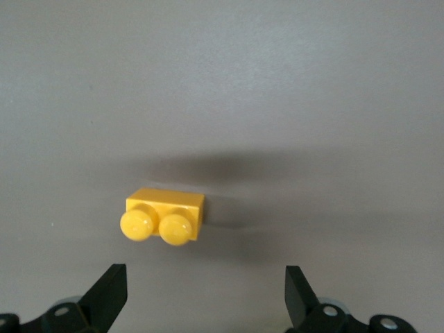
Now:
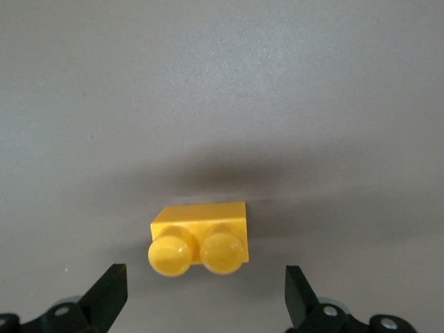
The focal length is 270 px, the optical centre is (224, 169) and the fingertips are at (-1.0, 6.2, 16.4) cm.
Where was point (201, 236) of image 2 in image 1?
[163, 215]
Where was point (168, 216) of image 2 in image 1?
[141, 195]
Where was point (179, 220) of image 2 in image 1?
[148, 200]
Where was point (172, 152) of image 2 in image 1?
[154, 146]
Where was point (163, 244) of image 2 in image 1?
[133, 215]
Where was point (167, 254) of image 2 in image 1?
[134, 223]
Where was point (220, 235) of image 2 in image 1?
[177, 216]
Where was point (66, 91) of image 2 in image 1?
[76, 82]
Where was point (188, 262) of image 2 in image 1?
[149, 232]
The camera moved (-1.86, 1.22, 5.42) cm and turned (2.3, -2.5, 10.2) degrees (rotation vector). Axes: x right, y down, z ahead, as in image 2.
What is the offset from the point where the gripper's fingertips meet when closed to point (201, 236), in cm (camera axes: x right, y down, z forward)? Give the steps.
Same point in image 1: (163, 215)
Lens distortion: small
Without the rotation = (163, 215) rotated by (-2.3, 2.5, -10.2) degrees = (185, 235)
Shift in x = 185 - 201 = -16 px
Pixels from centre = 185 - 224 = -39 px
Depth = (focal length × move right - pixels from centre × move ahead) / shift = (270 × (-1.86) - (-39) × 5.42) / (-16) = (-502.2 - (-211.38)) / (-16) = -290.82 / (-16) = 18.2 cm
Right of the camera = (x - centre x) × depth / focal length = (201 - 224) × 18.2 / 270 = -1.6 cm
Down from the camera = (y - centre y) × depth / focal length = (236 - 169) × 18.2 / 270 = 4.5 cm
Offset = (right, down, depth) - fingertips = (-1.6, 4.5, 18.2) - (-1.0, 6.2, 16.4) = (-0.6, -1.7, 1.8) cm
Between the fingers? no
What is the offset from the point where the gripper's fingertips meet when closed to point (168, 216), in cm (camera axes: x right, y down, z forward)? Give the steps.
Same point in image 1: (141, 195)
Lens distortion: small
Without the rotation = (141, 195) rotated by (-2.3, 2.5, -10.2) degrees = (160, 219)
Shift in x = 160 - 168 = -8 px, too small to triangulate
Estimated depth ≈ 18.7 cm
Right of the camera = (x - centre x) × depth / focal length = (168 - 224) × 18.7 / 270 = -3.9 cm
Down from the camera = (y - centre y) × depth / focal length = (216 - 169) × 18.7 / 270 = 3.3 cm
Offset = (right, down, depth) - fingertips = (-3.9, 3.3, 18.7) - (-1.0, 6.2, 16.4) = (-2.9, -2.9, 2.3) cm
Between the fingers? no
